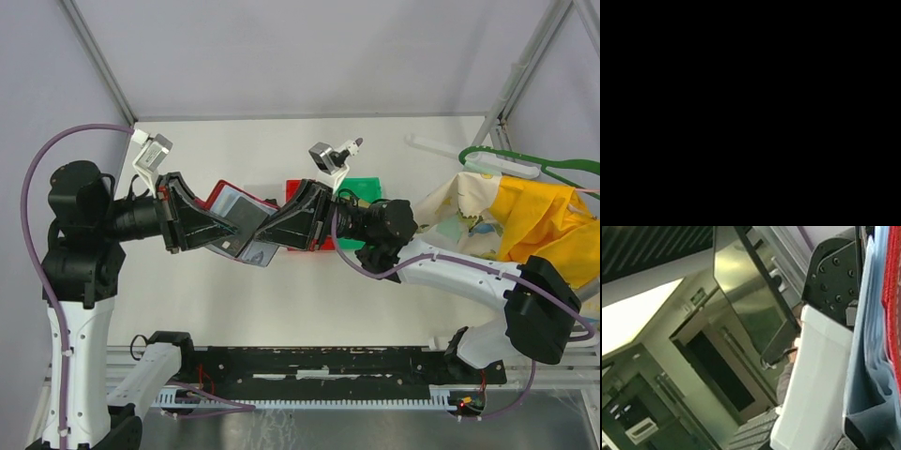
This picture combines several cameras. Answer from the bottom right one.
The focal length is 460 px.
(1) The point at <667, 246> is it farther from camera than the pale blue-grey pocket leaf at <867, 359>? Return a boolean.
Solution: true
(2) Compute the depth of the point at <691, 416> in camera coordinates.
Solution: roughly 4.93 m
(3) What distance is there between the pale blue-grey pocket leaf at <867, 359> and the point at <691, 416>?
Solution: roughly 4.90 m
